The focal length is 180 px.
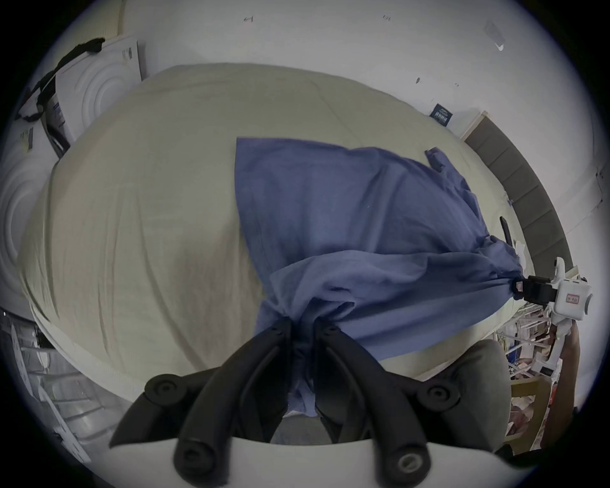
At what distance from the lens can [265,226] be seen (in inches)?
7.36

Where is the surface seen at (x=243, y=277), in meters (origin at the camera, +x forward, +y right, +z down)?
(0.163, -0.059, 0.031)

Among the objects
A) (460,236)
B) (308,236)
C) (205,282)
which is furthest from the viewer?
(460,236)

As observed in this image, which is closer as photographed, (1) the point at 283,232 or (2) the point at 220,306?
(2) the point at 220,306

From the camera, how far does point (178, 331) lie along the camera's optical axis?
0.411 feet

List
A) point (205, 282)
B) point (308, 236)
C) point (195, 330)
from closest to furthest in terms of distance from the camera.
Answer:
point (195, 330) < point (205, 282) < point (308, 236)

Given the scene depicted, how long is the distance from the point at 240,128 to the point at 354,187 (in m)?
0.217

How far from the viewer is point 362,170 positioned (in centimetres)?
26.1

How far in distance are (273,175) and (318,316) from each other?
0.585 ft

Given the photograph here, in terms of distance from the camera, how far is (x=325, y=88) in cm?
44.7

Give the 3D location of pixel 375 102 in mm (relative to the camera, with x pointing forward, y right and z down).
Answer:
(507, 263, -539)

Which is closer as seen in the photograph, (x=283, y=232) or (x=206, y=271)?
(x=206, y=271)

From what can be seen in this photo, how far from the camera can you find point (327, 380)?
68 mm

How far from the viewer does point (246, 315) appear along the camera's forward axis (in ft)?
0.491

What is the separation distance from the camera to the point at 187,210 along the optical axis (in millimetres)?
176

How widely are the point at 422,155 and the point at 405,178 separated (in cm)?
21.4

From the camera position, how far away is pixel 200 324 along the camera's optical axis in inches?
5.29

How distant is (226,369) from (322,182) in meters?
0.224

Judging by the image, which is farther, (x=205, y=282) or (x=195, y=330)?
(x=205, y=282)

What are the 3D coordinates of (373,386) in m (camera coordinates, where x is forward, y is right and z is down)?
(0.049, 0.024, 0.051)

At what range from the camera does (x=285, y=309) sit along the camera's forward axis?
0.376ft

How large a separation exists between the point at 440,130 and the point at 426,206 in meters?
0.870

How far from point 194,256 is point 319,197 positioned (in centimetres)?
15.6
